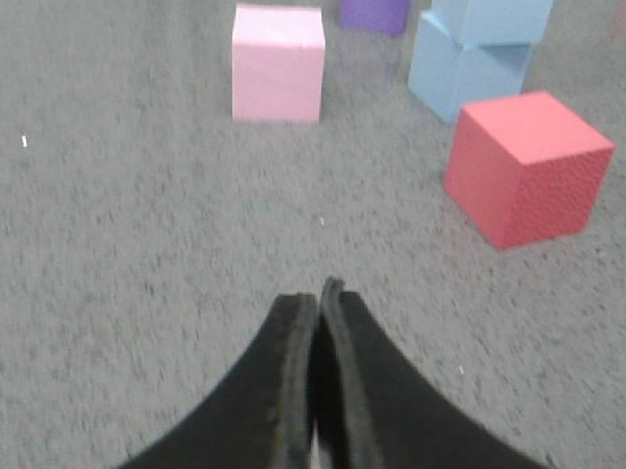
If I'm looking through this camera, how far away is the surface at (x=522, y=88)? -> around 20 in
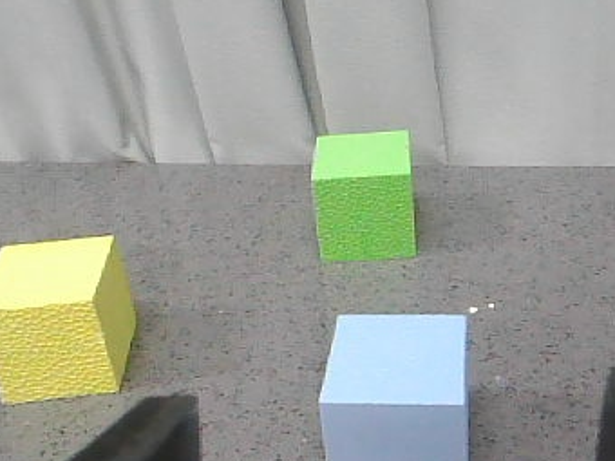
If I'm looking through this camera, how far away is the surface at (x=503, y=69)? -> around 25 in
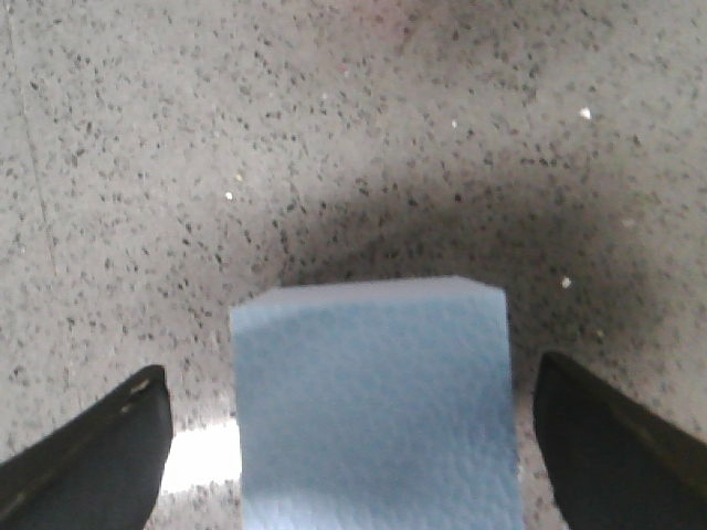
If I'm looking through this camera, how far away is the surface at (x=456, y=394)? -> around 5 in
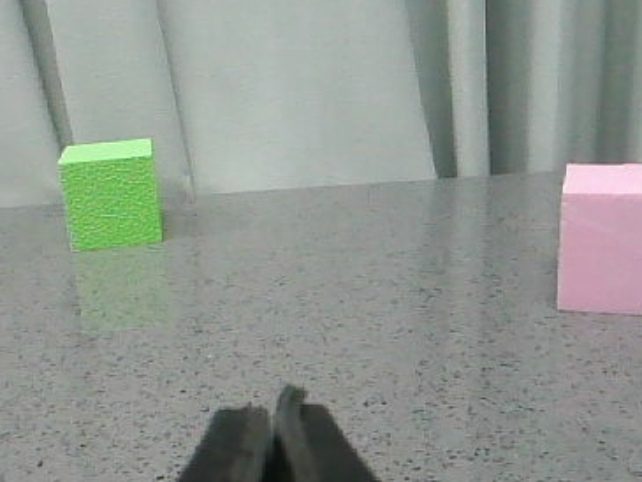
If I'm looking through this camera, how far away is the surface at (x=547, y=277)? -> around 19 in
